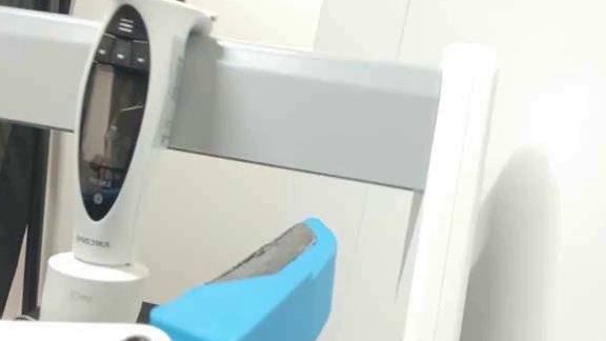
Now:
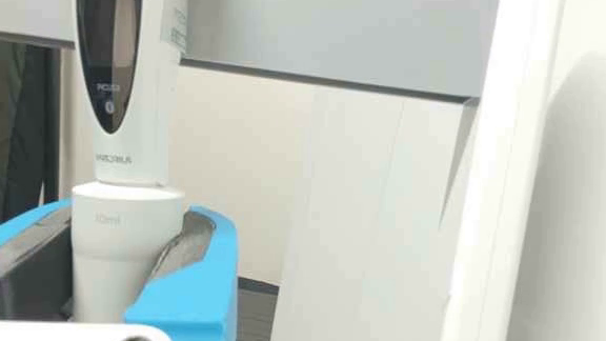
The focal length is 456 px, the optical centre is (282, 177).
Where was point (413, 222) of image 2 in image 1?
[381, 283]
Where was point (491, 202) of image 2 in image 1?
[435, 277]
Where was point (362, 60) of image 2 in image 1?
[329, 151]
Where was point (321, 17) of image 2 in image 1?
[295, 114]
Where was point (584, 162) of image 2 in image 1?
[519, 240]
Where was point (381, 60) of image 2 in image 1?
[344, 152]
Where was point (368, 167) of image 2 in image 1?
[343, 228]
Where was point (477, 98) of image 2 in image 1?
[424, 187]
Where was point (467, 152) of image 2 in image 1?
[417, 231]
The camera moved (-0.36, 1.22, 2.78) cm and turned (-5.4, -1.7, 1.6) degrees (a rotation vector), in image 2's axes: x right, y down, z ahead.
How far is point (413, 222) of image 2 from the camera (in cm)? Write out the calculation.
In image 1: (381, 283)
Lens distortion: small
Corrected for the turn = (381, 283) rotated by (5.4, 1.7, -1.6) degrees = (396, 236)
Disparity in x = 396 - 413 = -17 px
Pixels from centre = 396 - 282 = 114 px
Depth = (focal length * move right - pixels from centre * move ahead) / disparity = (456 * (-0.36) - 114 * 2.78) / (-17) = (-164.16 - 316.92) / (-17) = -481.08 / (-17) = 28.3 cm
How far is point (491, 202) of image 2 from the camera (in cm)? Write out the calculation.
In image 1: (435, 277)
Lens distortion: small
Corrected for the turn = (435, 277) rotated by (5.4, 1.7, -1.6) degrees = (450, 229)
Disparity in x = 450 - 491 = -41 px
Pixels from centre = 450 - 282 = 168 px
Depth = (focal length * move right - pixels from centre * move ahead) / disparity = (456 * (-0.36) - 168 * 2.78) / (-41) = (-164.16 - 467.04) / (-41) = -631.2 / (-41) = 15.4 cm
